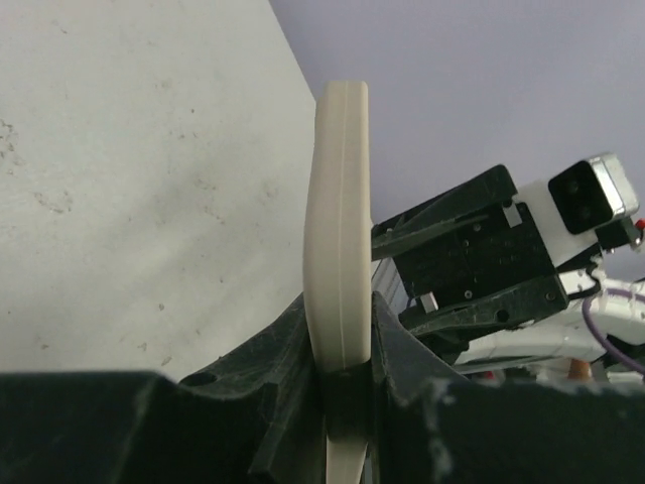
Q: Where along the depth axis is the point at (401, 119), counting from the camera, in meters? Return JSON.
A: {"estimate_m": 0.765}
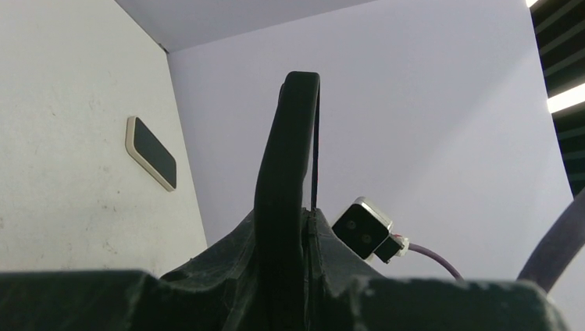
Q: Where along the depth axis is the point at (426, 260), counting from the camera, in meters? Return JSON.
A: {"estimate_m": 0.800}
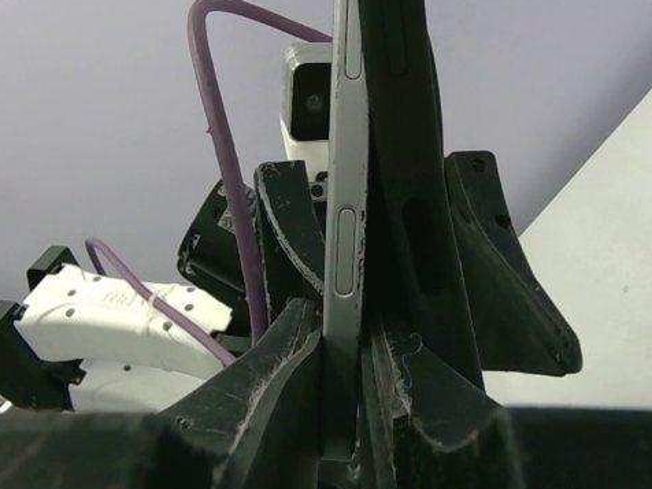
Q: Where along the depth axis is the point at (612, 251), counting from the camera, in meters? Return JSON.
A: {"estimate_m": 0.559}
